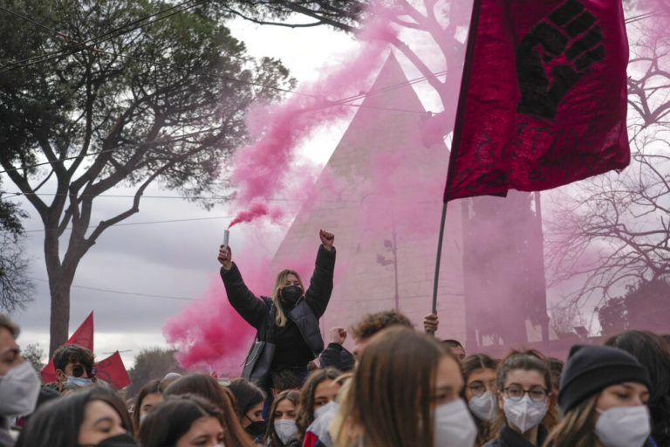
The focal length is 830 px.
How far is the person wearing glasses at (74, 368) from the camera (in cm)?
536.3
